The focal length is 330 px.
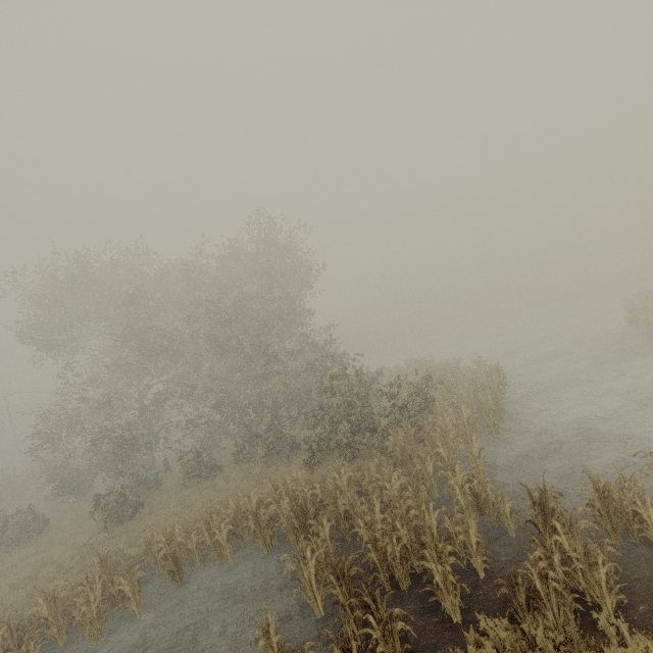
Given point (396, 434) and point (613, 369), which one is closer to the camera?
point (396, 434)

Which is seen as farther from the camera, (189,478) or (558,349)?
(558,349)

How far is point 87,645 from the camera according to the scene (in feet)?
32.7

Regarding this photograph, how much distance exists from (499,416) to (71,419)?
2645cm

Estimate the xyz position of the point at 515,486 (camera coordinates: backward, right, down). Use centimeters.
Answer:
(-1096, 635, 536)

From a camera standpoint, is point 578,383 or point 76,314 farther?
point 76,314

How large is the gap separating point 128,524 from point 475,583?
56.6ft

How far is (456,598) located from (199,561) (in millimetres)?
9678

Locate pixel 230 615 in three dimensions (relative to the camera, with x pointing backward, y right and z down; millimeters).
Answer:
(-9320, -2752, 8257)

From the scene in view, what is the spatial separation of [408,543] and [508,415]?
440 inches

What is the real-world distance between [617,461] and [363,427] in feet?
30.5

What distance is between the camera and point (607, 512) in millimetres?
7668

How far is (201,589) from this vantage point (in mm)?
10859

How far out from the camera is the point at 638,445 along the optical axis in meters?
11.1

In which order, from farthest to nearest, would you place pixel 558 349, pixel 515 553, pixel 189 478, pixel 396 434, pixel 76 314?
pixel 558 349
pixel 76 314
pixel 189 478
pixel 396 434
pixel 515 553

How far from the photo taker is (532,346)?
1182 inches

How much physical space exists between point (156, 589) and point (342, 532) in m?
7.15

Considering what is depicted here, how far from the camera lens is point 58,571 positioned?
14922 millimetres

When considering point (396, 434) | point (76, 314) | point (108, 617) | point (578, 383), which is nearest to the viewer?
point (108, 617)

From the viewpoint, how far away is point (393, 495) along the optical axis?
10711 millimetres

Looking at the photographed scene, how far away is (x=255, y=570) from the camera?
10898 millimetres
